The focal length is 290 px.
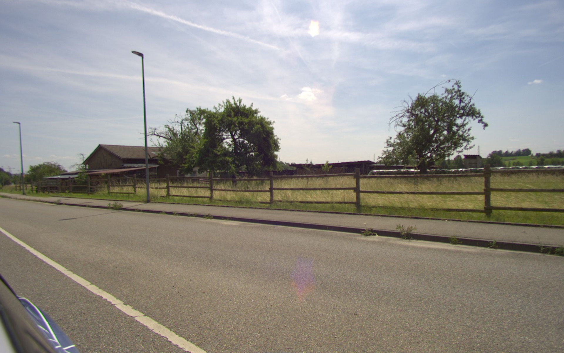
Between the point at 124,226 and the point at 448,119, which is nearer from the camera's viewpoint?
the point at 124,226

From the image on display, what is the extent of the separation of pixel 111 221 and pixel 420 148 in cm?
2066

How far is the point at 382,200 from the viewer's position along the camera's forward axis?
10596mm

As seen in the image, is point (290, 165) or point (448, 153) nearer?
point (448, 153)

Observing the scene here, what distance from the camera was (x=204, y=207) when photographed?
1320 centimetres

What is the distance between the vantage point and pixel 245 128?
2480 cm

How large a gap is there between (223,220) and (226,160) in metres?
13.1

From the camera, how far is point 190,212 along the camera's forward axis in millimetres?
12215

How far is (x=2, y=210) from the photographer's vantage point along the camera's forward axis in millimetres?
16965

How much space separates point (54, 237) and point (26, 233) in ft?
5.17

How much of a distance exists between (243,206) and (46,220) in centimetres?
771

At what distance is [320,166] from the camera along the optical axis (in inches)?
1498

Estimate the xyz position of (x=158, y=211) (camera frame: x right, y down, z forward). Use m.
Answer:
(-5.30, 1.55, 13.00)

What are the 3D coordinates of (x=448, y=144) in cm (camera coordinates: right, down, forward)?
(1489, -258, 2545)

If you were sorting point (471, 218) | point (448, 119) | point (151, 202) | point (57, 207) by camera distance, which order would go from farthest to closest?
point (448, 119)
point (57, 207)
point (151, 202)
point (471, 218)

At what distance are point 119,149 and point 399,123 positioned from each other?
40.2 meters

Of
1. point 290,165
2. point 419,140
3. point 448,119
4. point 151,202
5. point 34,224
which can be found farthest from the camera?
point 290,165

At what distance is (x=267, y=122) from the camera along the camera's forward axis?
26.4 metres

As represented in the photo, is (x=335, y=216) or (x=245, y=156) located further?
(x=245, y=156)

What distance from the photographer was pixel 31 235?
8292 mm

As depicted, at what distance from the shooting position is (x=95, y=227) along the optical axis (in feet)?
31.3

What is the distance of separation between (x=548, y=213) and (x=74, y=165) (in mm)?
73978

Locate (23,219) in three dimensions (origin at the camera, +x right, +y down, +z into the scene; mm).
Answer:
(-10507, 1772, 12112)
